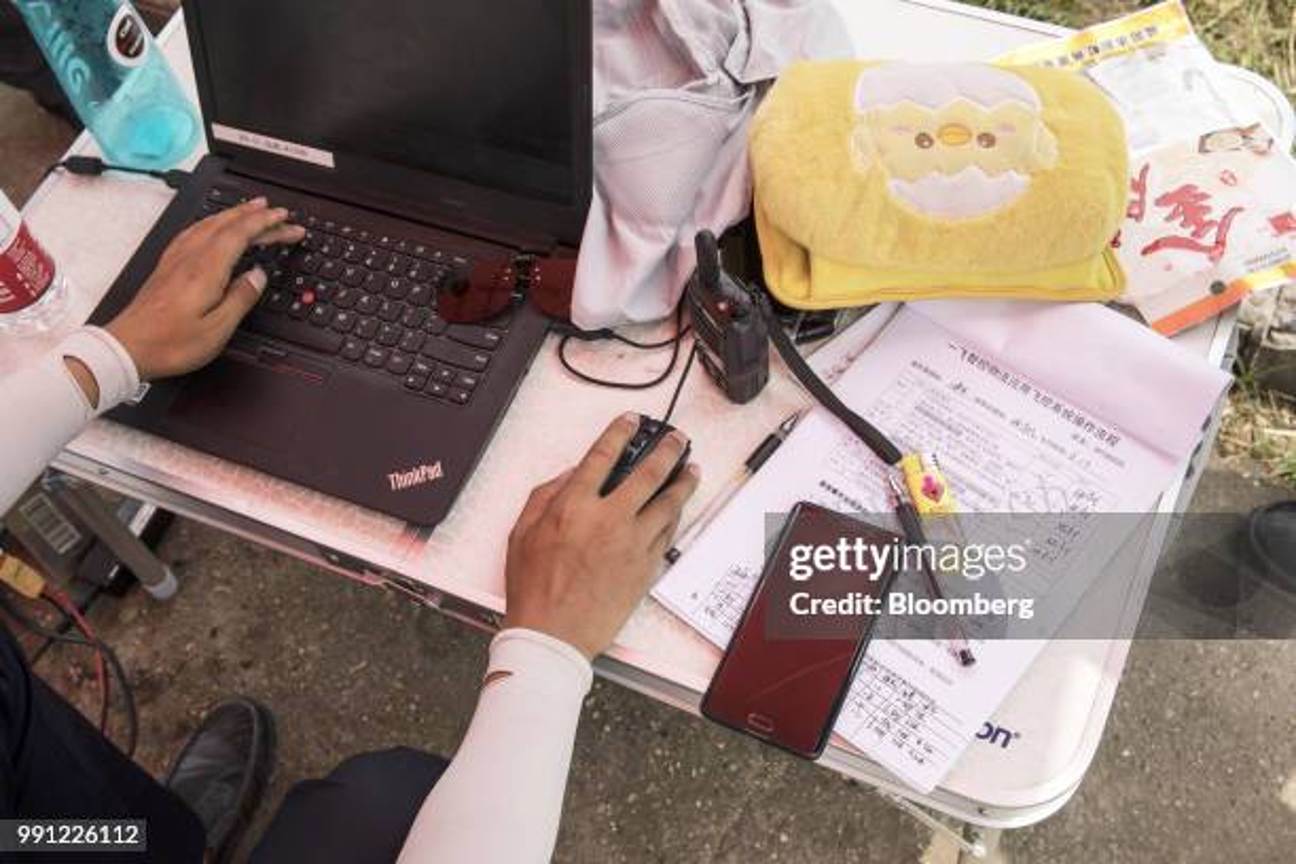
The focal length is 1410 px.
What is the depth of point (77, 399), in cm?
86.2
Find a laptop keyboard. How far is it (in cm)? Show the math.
Location: (367, 303)
Edges: (200, 217), (488, 365)
Size in the image = √((488 − 200)² + (365 − 217)²) = 324 px
True size ≈ 20.8 cm
Depth = focal length × true size ÷ size in the image = 1410 × 20.8 ÷ 324 = 90.5 cm
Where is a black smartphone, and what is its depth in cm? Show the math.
Location: (803, 630)
Edges: (757, 735), (854, 519)
Size in the image = √((854 − 757)² + (735 − 519)²) = 237 px
True size ≈ 13.6 cm
Depth = focal length × true size ÷ size in the image = 1410 × 13.6 ÷ 237 = 80.9 cm
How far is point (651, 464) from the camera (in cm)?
84.4
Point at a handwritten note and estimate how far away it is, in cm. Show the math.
Location: (987, 475)
Edges: (716, 644), (1148, 335)
Size in the image = √((1148 − 716)² + (644 − 335)²) = 531 px
True size ≈ 32.0 cm
Depth = focal length × true size ÷ size in the image = 1410 × 32.0 ÷ 531 = 85.0 cm
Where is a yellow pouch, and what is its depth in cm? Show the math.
Location: (937, 185)
Edges: (754, 181), (1127, 189)
Size in the image = √((1127 − 754)² + (189 − 181)²) = 373 px
True size ≈ 22.4 cm
Depth = focal length × true size ÷ size in the image = 1410 × 22.4 ÷ 373 = 84.7 cm
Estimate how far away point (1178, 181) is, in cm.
92.2
